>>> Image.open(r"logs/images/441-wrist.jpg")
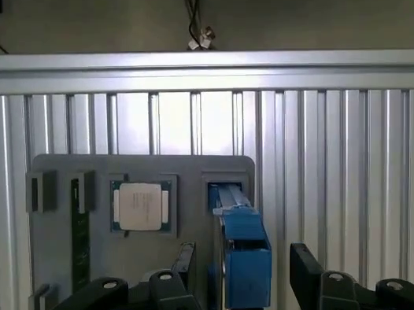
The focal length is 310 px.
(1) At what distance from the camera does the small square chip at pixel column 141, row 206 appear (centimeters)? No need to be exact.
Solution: 27 cm, roughly.
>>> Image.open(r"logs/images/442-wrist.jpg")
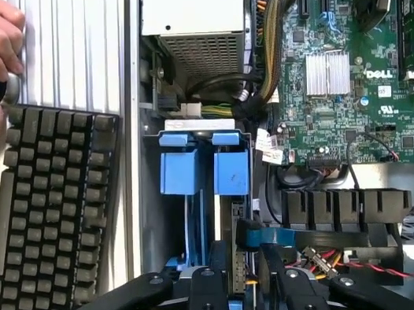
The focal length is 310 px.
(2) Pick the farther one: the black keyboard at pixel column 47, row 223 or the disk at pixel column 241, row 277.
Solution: The black keyboard sits farther back.
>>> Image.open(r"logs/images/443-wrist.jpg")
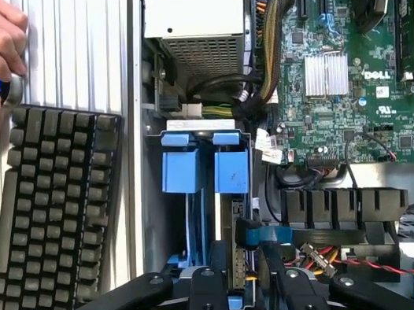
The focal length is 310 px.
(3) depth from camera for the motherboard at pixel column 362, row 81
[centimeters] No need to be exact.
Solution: Roughly 32 cm.
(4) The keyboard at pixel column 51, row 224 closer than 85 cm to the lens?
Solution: Yep
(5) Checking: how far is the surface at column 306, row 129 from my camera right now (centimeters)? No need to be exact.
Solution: Maybe 33 cm.
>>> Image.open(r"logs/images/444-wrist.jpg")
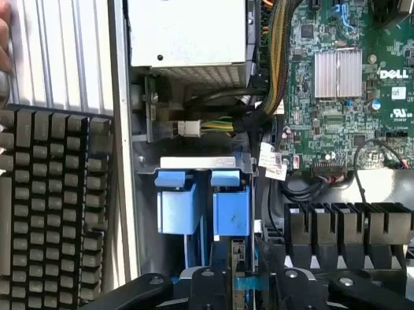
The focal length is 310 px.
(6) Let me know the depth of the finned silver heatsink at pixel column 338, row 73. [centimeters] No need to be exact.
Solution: It's about 29 cm away.
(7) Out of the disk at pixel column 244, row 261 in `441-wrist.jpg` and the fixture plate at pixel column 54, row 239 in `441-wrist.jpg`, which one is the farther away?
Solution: The more distant is the fixture plate.
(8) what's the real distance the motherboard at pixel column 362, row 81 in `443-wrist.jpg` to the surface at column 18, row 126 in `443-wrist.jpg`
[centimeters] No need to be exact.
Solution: Straight line: 39 cm.
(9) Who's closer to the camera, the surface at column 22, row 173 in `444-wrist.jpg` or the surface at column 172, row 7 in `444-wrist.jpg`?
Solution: Should be the surface at column 172, row 7 in `444-wrist.jpg`.
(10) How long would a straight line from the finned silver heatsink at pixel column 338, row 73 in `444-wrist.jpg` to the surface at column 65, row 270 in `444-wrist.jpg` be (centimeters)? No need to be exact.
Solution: 35 cm
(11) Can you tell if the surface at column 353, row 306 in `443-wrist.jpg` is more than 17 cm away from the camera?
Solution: Nope
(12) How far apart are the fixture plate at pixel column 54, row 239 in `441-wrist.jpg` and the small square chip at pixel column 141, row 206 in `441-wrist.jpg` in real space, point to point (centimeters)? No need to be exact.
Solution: That's roughly 9 cm.
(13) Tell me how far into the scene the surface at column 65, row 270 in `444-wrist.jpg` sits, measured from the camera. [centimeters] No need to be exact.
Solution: That's 34 cm.
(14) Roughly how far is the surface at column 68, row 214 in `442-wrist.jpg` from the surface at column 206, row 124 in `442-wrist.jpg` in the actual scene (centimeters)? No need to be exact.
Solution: Close to 22 cm.
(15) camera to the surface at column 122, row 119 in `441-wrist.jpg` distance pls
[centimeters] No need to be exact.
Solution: The surface at column 122, row 119 in `441-wrist.jpg` sits about 29 cm away.
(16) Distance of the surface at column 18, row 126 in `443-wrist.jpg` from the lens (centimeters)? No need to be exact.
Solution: Depth: 36 cm.
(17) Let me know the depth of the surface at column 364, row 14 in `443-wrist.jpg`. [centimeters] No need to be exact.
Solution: Somewhere near 28 cm.
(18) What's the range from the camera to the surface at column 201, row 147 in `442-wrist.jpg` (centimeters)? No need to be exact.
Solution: 22 cm from the camera.
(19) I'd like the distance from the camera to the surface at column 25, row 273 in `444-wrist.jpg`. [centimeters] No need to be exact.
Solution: I'd estimate 35 cm.
